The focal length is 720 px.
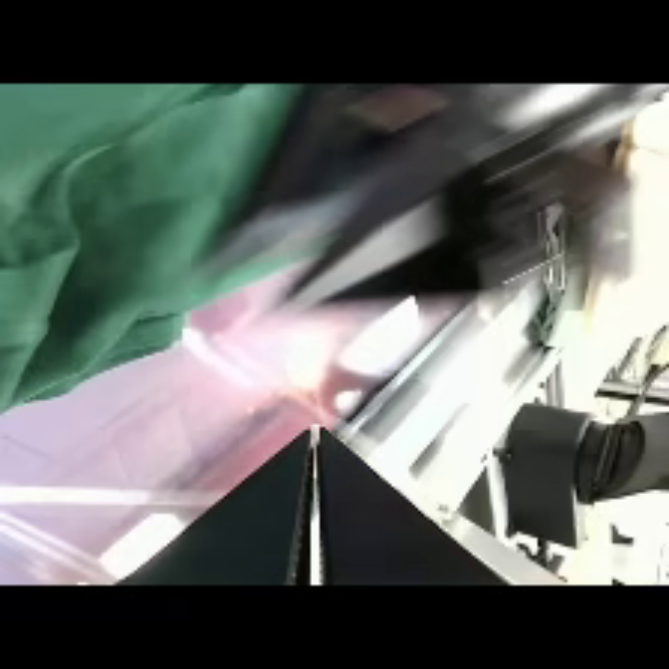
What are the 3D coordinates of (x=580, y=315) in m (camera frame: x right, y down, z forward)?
(0.304, -0.035, 0.811)

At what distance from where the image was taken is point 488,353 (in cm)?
71.2

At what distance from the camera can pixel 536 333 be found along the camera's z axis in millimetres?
819

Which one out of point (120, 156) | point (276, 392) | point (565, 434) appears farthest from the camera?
point (565, 434)

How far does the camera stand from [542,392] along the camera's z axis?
80.8 centimetres

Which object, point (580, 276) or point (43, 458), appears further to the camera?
point (580, 276)

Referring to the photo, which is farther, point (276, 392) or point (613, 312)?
point (613, 312)

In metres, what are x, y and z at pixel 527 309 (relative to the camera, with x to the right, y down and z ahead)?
(0.234, -0.040, 0.781)

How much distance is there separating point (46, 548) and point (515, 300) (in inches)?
21.77

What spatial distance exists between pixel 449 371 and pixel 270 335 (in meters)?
0.252

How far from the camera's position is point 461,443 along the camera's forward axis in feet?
2.233

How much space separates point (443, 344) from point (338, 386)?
0.533ft

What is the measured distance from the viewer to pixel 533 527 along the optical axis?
0.738 m

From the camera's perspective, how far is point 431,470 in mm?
644

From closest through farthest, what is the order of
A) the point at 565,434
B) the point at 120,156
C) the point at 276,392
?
the point at 120,156, the point at 276,392, the point at 565,434

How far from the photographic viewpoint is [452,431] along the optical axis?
0.669 meters

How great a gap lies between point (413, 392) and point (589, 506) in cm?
26.4

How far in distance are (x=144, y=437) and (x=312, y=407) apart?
0.151m

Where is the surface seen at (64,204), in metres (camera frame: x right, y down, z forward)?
(-0.103, -0.059, 0.300)

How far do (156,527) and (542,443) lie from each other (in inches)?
17.08

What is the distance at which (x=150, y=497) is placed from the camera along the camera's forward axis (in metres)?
0.388

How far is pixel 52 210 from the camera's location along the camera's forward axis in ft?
0.965

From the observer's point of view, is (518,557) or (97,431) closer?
(97,431)
